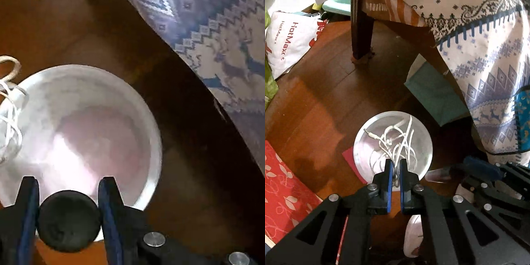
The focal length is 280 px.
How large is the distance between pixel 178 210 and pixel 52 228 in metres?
0.384

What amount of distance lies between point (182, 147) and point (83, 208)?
0.366m

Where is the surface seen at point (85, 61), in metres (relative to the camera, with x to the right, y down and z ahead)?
(-0.078, -0.121, 0.466)

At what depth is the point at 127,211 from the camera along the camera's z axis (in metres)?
0.097

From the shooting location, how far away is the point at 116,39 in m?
0.465

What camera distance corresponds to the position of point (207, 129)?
454 mm

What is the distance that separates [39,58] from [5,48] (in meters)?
0.079

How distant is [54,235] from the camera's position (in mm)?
95

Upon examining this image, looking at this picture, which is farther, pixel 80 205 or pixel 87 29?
pixel 87 29

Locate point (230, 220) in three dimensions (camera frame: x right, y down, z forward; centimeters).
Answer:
(17.5, 14.9, 44.8)

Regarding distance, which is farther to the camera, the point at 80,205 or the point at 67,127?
the point at 67,127

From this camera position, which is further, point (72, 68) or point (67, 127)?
point (67, 127)

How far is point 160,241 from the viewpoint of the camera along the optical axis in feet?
0.267

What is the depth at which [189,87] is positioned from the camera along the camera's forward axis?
457 mm

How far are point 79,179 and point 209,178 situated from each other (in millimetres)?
211

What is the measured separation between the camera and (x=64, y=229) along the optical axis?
0.097m

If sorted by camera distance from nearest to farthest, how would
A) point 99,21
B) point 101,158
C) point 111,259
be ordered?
1. point 111,259
2. point 101,158
3. point 99,21

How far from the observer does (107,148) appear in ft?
1.416

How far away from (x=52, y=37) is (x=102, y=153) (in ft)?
0.745

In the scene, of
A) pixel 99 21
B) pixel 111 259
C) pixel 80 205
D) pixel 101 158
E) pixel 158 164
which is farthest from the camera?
pixel 99 21

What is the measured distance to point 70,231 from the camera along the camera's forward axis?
97 mm

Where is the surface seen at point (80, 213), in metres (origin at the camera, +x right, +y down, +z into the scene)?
(-0.019, 0.031, 0.102)
